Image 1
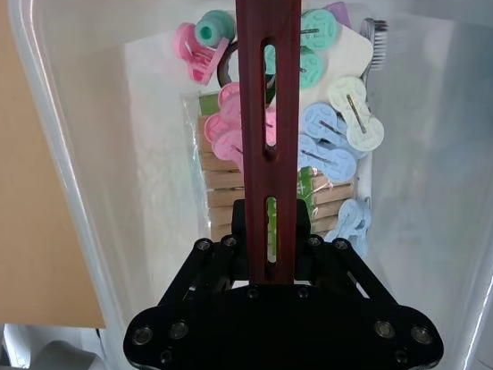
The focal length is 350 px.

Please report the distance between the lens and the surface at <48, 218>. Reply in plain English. Looks like 0.45 m.
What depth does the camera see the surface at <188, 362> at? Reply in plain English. Somewhere near 0.10 m.
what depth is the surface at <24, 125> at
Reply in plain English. It's roughly 0.40 m from the lens.
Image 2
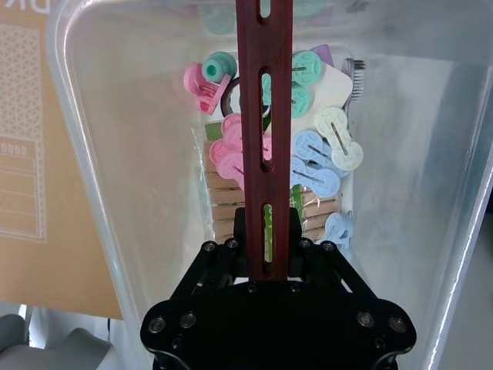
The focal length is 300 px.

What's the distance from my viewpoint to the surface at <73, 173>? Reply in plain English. About 0.46 m.
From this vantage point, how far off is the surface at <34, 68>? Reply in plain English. Close to 0.42 m.
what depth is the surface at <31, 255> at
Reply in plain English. Around 0.50 m.
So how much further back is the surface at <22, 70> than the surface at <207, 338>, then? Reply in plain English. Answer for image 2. Around 0.32 m, I think.
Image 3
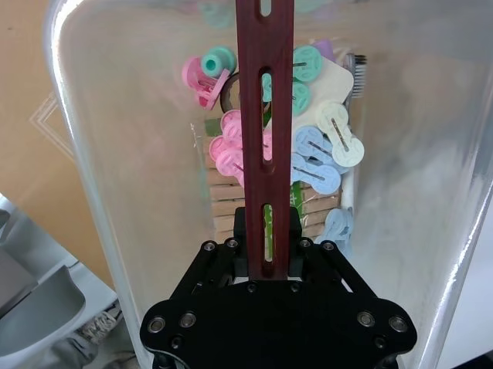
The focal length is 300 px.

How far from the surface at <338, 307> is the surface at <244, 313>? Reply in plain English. Looks like 0.04 m.
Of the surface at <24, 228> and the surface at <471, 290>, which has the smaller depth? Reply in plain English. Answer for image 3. That's the surface at <471, 290>.
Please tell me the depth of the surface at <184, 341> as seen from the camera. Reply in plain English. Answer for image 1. Roughly 0.11 m from the viewpoint.
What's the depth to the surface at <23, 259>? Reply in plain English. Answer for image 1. Roughly 0.47 m from the viewpoint.
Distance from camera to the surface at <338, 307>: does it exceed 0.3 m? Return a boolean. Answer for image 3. False
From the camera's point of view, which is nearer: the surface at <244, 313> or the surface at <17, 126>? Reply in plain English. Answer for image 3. The surface at <244, 313> is nearer the lens.
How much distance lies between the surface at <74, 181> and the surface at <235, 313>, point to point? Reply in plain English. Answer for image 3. The distance is about 0.41 m.
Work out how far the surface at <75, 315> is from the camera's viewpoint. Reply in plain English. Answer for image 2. Roughly 0.68 m.
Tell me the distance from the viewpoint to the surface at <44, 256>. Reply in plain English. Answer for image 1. The surface at <44, 256> sits about 0.47 m away.
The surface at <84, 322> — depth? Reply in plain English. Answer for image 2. Close to 0.68 m.
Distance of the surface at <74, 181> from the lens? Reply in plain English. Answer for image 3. Close to 0.44 m.
